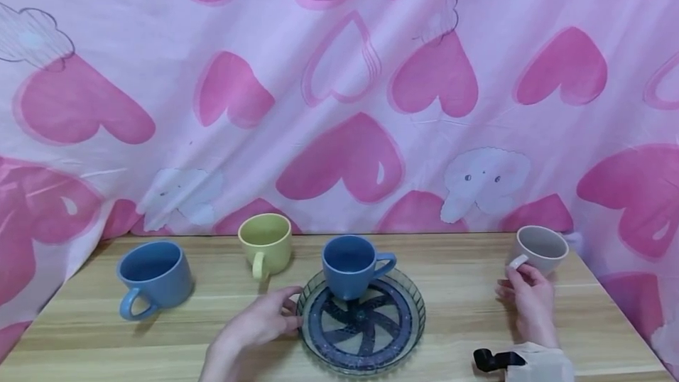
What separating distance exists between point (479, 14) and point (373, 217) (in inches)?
17.68

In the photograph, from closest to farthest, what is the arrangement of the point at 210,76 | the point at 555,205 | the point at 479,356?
1. the point at 479,356
2. the point at 210,76
3. the point at 555,205

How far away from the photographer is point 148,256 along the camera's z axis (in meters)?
0.55

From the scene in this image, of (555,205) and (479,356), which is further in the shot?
(555,205)

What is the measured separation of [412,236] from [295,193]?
275mm

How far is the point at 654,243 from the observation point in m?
0.54

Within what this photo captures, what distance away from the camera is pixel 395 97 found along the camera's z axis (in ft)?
1.84

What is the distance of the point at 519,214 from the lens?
706 mm

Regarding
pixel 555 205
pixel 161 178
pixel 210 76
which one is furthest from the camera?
pixel 555 205

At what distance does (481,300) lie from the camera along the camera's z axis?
2.044 feet

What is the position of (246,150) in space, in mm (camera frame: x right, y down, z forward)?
(-162, -79, 594)

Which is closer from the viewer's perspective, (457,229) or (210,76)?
(210,76)

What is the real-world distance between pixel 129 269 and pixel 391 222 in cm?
46.6

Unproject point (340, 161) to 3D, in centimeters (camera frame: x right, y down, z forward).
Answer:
(0.3, -6.3, 63.8)

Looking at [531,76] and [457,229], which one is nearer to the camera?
[531,76]

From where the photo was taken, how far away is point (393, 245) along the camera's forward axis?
705 mm

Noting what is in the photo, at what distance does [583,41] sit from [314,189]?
0.54m

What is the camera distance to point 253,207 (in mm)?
695

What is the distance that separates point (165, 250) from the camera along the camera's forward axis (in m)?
0.56

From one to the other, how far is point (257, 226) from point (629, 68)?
698mm

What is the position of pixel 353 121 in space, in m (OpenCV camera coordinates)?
(0.026, -0.137, 0.585)

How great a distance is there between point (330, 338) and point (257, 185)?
12.70 inches

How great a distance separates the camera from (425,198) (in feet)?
2.23
